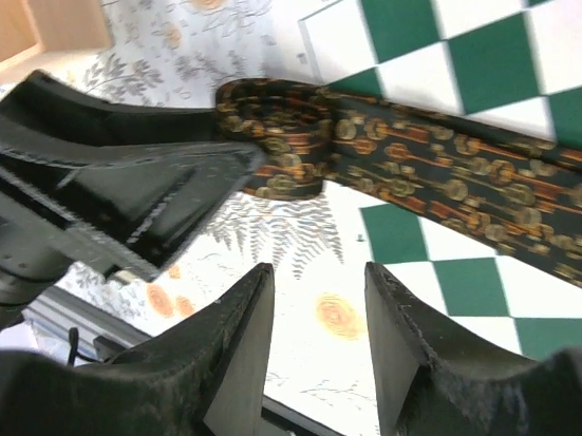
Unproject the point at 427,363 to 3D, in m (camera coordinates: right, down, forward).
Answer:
(0.021, 0.022, 0.067)

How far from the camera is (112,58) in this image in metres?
0.368

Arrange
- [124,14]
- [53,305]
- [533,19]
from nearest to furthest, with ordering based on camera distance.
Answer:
[533,19] → [124,14] → [53,305]

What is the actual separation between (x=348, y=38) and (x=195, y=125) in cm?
9.6

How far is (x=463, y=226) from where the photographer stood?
23.0cm

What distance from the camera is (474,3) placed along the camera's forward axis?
0.643 ft

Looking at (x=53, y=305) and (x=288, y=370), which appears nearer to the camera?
(x=288, y=370)

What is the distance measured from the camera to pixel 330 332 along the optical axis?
330 millimetres

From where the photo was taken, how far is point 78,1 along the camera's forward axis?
33.9 cm

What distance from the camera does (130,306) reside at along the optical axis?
0.509m

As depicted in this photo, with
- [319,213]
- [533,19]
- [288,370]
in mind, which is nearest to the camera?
[533,19]

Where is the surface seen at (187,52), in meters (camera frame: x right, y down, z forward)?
(-0.070, -0.113, 0.316)

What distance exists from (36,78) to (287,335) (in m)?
0.240

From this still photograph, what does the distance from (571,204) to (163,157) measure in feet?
0.603

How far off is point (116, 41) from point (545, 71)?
0.999 ft

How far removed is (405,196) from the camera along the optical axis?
245 mm

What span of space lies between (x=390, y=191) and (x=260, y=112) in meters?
0.082

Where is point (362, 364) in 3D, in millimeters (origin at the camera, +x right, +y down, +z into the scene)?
(51, 104, 321)

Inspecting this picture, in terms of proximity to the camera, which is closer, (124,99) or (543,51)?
(543,51)

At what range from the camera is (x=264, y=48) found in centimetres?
27.5

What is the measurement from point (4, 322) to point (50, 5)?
213mm

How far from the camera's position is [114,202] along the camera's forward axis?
0.733ft

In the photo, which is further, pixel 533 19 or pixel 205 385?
pixel 533 19
